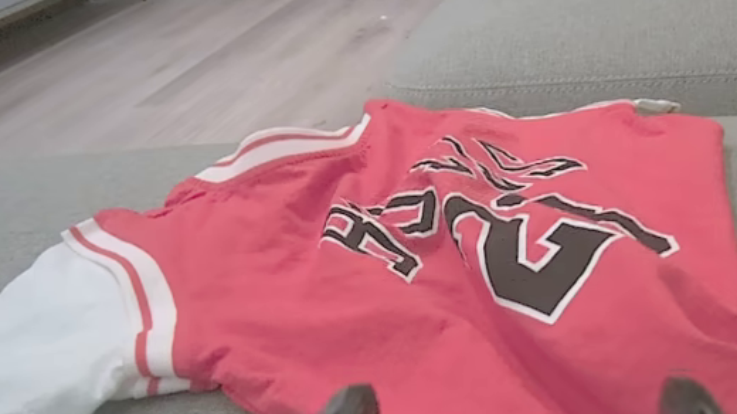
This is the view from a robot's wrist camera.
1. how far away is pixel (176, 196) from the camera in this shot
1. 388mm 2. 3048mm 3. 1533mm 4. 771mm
1
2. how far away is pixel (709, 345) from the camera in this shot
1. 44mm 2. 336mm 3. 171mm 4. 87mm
3
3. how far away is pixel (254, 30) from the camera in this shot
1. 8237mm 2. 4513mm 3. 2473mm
3
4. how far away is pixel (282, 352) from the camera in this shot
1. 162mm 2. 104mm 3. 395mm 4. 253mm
4
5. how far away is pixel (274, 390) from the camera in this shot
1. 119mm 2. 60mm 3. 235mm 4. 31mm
3
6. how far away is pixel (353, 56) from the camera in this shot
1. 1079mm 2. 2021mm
2
